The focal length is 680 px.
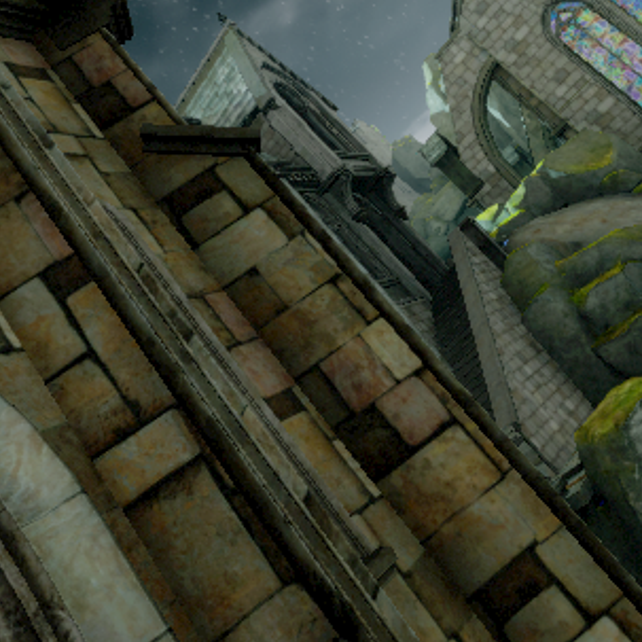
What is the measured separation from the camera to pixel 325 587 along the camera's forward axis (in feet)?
8.98

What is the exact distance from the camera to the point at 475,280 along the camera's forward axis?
21.6 meters

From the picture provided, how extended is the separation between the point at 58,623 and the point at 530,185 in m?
26.4

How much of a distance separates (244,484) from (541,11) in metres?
31.6

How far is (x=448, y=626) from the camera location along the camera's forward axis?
4378 millimetres

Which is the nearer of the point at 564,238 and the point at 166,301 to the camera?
the point at 166,301

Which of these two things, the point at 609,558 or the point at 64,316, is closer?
the point at 64,316

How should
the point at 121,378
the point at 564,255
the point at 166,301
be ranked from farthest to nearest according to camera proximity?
the point at 564,255, the point at 166,301, the point at 121,378

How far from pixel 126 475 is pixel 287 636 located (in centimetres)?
90

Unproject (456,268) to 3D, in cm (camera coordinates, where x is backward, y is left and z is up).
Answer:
(-2284, -416, 177)

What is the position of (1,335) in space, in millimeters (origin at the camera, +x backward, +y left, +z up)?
(-2948, 1488, -68)

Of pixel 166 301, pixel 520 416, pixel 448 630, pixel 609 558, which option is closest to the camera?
pixel 166 301

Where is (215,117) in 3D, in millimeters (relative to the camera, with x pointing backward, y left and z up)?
(-28616, 4711, 8854)

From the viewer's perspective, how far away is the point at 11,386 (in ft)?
9.22

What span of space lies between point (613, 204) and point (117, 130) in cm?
2187

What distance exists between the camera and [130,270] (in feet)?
10.8

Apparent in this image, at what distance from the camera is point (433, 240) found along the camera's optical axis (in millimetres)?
55305

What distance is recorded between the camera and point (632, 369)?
19739 mm

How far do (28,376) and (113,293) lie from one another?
54cm

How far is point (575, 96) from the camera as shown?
97.3 feet

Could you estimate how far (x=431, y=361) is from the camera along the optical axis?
5126 millimetres

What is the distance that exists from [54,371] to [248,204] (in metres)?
2.86
